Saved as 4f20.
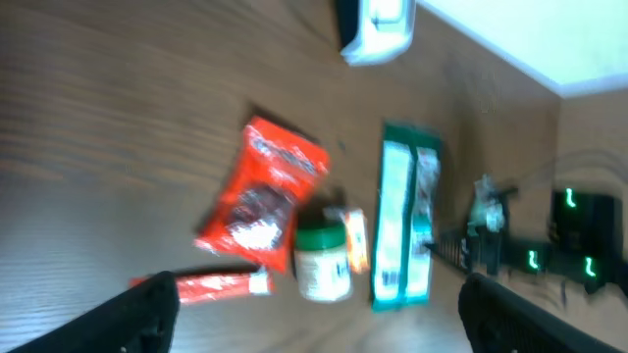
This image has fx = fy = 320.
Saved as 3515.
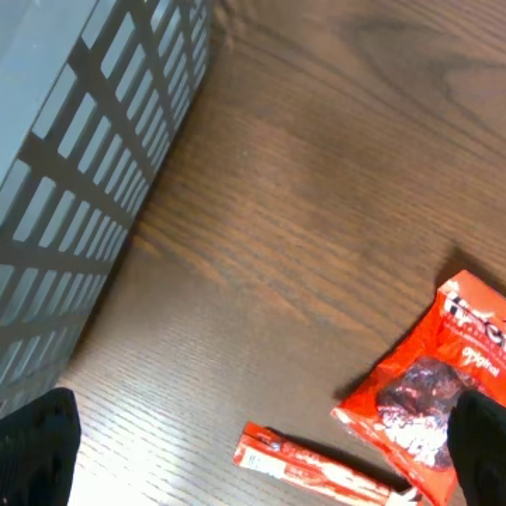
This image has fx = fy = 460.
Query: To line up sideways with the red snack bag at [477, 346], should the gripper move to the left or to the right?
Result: Right.
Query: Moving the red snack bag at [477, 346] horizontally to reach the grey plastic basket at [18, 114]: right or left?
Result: Left.
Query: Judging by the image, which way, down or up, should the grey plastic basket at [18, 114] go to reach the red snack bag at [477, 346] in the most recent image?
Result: Down.
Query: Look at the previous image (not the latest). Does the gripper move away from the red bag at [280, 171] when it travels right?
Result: Yes.
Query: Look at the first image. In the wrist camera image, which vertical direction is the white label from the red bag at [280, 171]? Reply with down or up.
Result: Down.
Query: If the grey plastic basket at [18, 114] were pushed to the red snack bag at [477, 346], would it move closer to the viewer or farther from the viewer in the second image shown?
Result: Farther.
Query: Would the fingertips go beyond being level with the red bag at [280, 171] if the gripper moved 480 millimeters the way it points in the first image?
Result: Yes.
